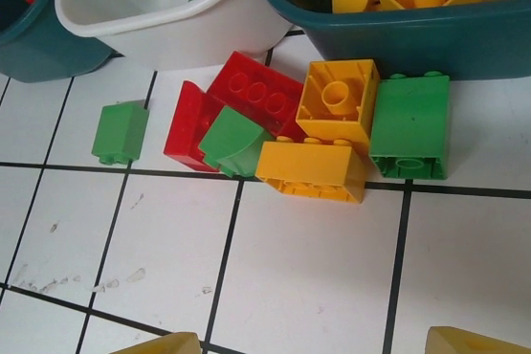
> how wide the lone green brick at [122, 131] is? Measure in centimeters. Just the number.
3.5
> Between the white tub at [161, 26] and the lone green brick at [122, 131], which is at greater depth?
lone green brick
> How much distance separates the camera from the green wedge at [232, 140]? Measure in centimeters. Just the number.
20.2
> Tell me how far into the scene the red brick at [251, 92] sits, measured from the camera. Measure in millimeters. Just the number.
218
